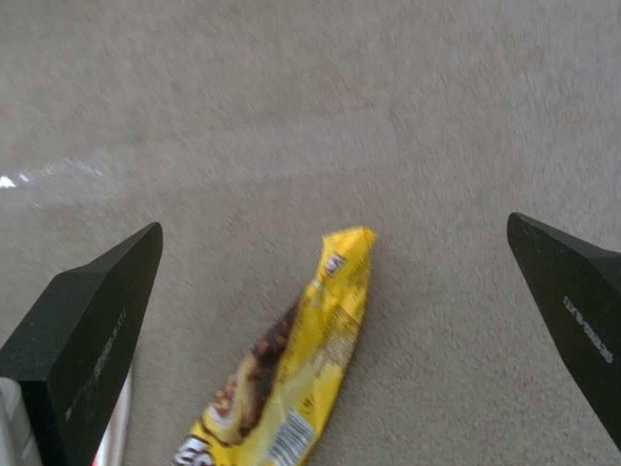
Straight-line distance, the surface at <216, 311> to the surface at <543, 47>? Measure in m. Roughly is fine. ~0.36m
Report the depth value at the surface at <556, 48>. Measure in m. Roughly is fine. Its depth is about 0.40m.
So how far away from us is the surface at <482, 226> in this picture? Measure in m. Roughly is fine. Its depth is about 0.43m.
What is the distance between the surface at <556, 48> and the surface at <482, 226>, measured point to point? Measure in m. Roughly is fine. Best guess: 0.14m.
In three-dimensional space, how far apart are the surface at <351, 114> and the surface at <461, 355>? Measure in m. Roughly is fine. approx 0.20m
